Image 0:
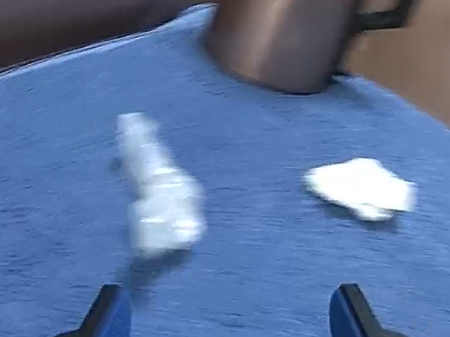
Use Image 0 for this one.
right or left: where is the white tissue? Right.
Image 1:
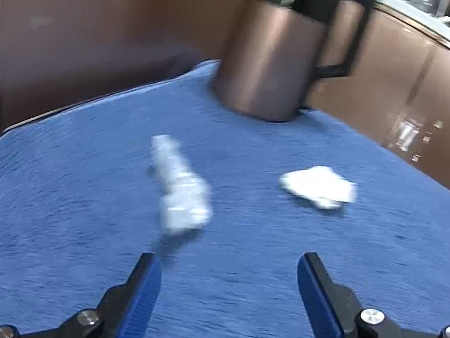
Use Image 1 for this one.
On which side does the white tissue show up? Right.
